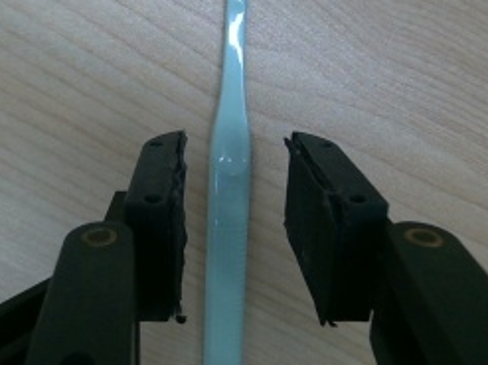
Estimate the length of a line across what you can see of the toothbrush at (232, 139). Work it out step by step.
True size ~ 1.1 cm
Opposite edges: (212, 139), (250, 140)
Apparent size = sqrt((250 - 212)**2 + (140 - 139)**2) = 38 px
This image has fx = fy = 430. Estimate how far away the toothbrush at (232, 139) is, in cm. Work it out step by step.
Distance from the camera = focal length * true size / apparent size = 430 * 1.1 / 38 = 12.4 cm
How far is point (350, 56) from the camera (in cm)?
13.3
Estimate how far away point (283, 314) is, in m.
0.15
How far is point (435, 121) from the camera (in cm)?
13.7
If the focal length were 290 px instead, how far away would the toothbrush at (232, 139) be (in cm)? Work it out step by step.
Distance from the camera = focal length * true size / apparent size = 290 * 1.1 / 38 = 8.4 cm
